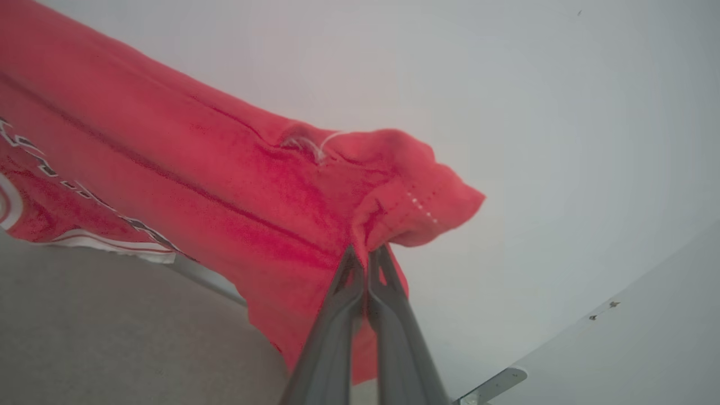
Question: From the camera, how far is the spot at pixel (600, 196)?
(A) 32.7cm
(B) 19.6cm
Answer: (A) 32.7cm

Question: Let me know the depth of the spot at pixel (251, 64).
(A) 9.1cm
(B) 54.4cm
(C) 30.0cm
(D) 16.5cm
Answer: (C) 30.0cm

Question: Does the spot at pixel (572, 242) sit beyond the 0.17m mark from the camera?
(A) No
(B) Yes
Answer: (B) Yes

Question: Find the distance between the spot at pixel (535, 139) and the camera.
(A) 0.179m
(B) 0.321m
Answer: (B) 0.321m

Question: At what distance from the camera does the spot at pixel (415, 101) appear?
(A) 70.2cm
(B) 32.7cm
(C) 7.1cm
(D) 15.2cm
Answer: (B) 32.7cm

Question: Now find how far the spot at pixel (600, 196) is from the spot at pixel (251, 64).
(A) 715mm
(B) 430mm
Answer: (B) 430mm

